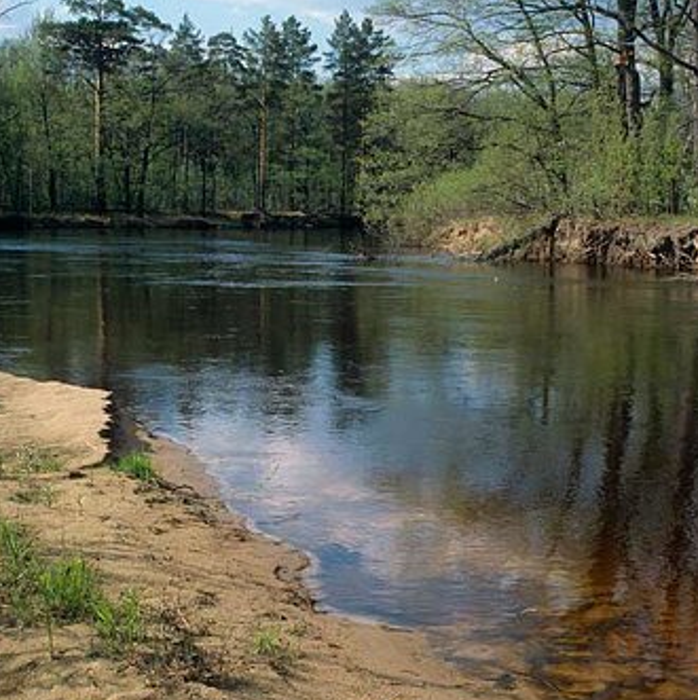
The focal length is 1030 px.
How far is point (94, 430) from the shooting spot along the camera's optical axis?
982 cm

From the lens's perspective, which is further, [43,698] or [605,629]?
[605,629]

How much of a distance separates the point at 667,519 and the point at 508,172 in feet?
102

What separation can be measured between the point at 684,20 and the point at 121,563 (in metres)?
34.6

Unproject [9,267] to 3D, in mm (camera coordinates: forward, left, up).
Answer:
(34625, 10569, 2626)

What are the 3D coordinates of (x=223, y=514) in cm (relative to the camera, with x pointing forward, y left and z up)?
(806, 92, -125)

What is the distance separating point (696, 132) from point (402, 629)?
30.9 m

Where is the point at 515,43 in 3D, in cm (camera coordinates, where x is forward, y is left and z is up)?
(3721, -611, 1117)

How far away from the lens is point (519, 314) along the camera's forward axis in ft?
71.7

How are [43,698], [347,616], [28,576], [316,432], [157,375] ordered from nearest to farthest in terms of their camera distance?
[43,698] < [28,576] < [347,616] < [316,432] < [157,375]

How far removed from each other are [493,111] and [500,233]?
185 inches

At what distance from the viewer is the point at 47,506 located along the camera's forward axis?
276 inches

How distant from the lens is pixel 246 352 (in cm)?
1710

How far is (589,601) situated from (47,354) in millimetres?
11666

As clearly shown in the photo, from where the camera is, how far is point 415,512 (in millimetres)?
8302

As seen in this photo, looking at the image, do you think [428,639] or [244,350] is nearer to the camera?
[428,639]

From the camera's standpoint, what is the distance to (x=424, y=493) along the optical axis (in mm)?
8793

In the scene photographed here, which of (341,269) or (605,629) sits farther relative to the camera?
(341,269)

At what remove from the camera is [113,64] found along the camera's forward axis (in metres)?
77.1

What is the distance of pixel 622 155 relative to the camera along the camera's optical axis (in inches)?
1350

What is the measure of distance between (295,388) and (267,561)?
6.91 metres

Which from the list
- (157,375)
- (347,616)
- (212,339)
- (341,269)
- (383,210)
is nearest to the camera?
(347,616)

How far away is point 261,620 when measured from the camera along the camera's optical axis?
18.3 feet
